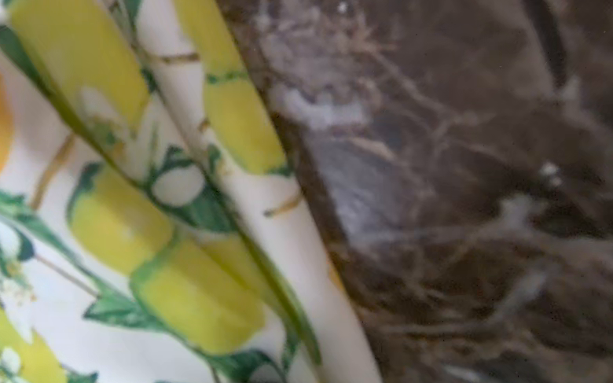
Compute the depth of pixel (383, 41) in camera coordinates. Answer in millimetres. 73 mm.
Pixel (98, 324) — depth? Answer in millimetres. 96 mm.
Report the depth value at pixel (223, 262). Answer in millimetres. 87 mm.
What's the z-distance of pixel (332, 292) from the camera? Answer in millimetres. 88 mm.
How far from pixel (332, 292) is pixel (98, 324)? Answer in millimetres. 43 mm.
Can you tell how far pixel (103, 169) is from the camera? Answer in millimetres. 80 mm.
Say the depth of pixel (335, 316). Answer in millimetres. 88 mm.
